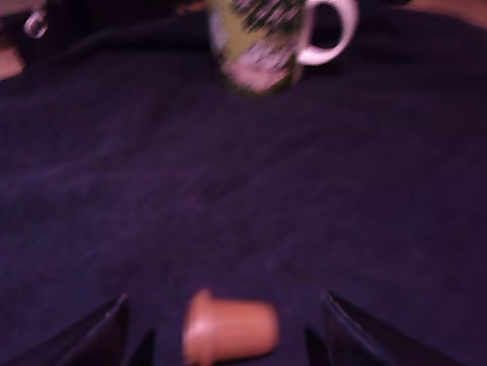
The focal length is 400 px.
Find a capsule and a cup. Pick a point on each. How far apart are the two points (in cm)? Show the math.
Capsule: pixel (231, 331), depth ~ 15.4 cm
Cup: pixel (262, 45), depth ~ 28.6 cm
Gap across the image ~ 16.9 cm
Depth gap = 28.6 - 15.4 = 13.2 cm
Straight-line distance = sqrt(gap across the image**2 + depth gap**2) = sqrt(16.9**2 + 13.2**2) = 21.4 cm
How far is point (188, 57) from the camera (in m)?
0.35
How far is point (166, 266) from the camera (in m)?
0.20
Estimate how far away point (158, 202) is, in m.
0.23
